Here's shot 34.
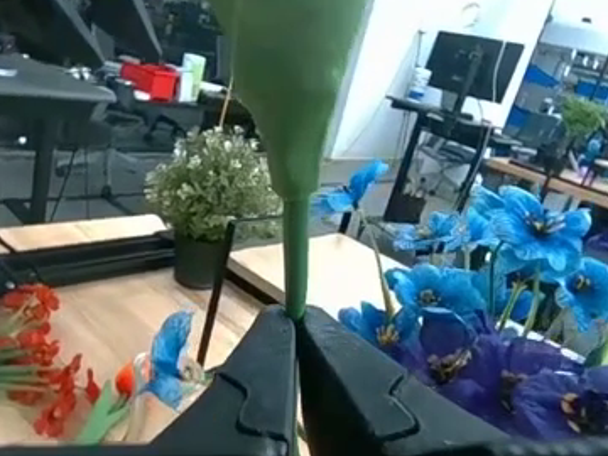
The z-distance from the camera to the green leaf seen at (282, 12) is 0.09 meters.
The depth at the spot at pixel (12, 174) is 3.06 meters.
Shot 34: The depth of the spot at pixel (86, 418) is 0.47 meters.
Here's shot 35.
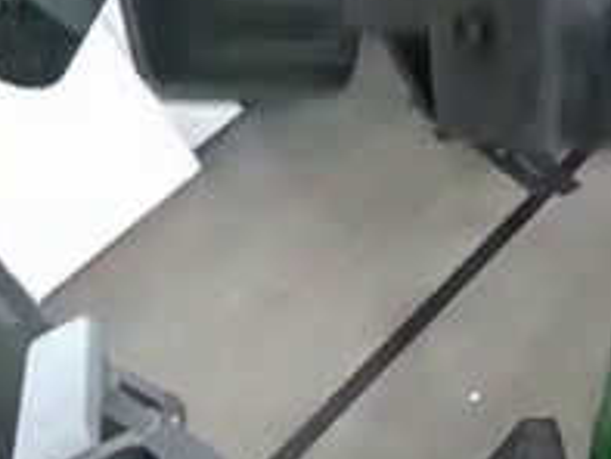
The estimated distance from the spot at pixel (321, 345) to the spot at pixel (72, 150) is 1.23 meters.
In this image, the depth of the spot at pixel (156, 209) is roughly 3.39 meters.
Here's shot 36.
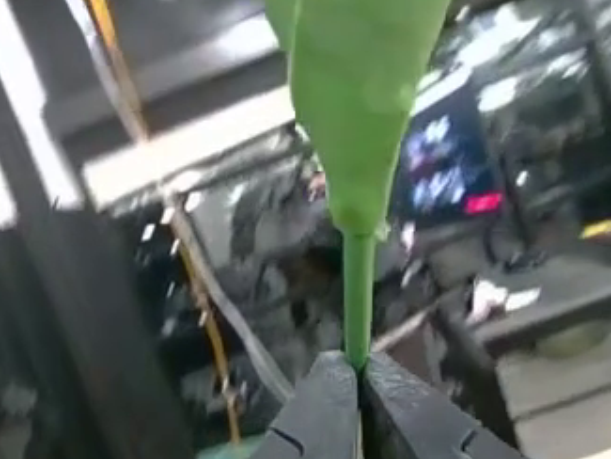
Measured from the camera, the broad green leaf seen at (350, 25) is 0.09 meters away.
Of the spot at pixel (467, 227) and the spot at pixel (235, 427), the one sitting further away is the spot at pixel (235, 427).
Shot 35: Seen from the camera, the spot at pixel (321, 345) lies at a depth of 2.28 meters.
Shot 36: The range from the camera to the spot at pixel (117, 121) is 3.69 meters.
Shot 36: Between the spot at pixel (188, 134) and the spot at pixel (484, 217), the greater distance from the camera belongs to the spot at pixel (188, 134).
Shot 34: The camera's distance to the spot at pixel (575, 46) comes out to 5.09 meters.
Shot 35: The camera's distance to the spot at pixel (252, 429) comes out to 2.14 meters.
